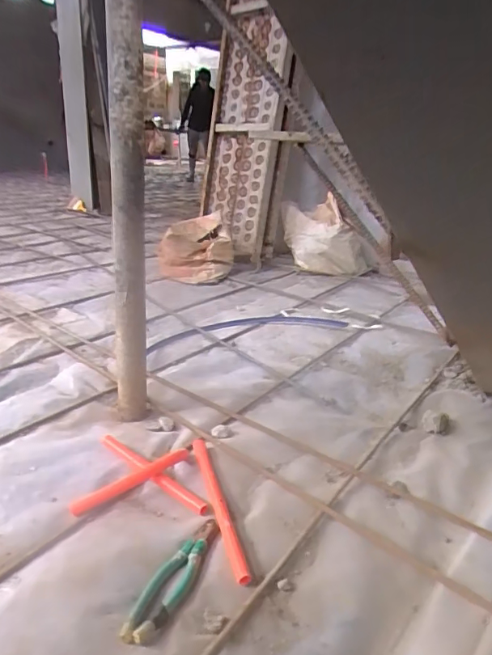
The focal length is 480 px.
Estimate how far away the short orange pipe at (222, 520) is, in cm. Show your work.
Edge pixels: (197, 438), (246, 585)
Actual size ~ 25.4 cm
Size in pixels = sqrt((246 - 197)**2 + (585 - 438)**2) = 155 px
Depth = focal length * actual size / size in pixels = 480 * 25.4 / 155 = 78.7 cm
